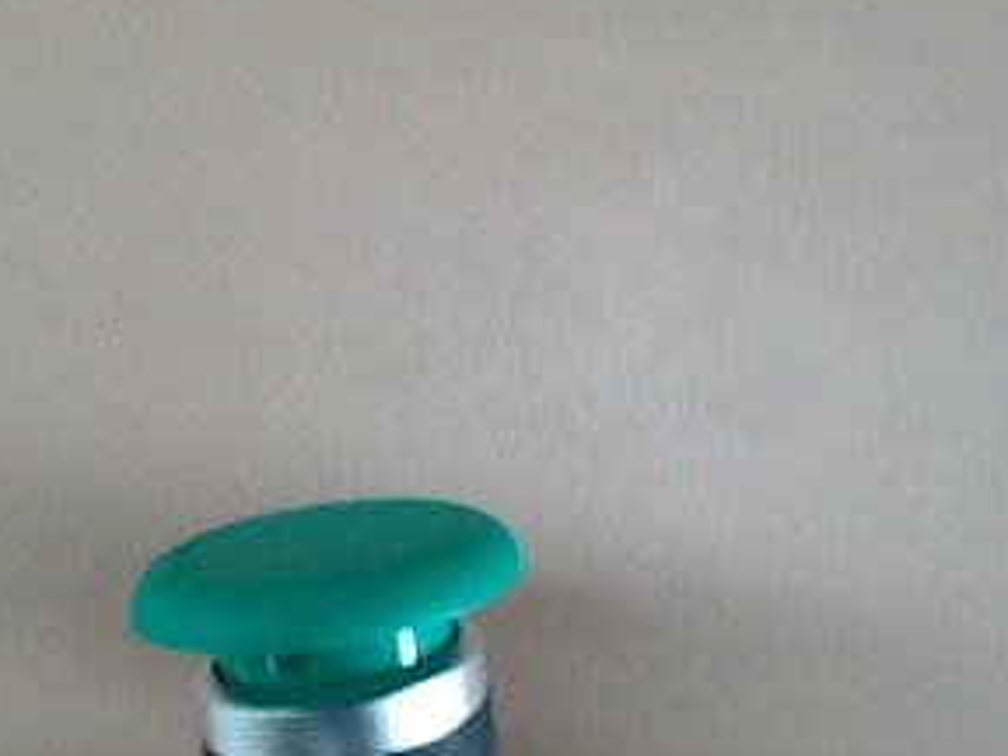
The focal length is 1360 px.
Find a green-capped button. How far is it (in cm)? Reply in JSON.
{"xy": [327, 603], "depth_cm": 13.0}
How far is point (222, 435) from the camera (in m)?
0.29
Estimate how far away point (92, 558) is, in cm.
29.2
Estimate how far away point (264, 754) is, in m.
0.13
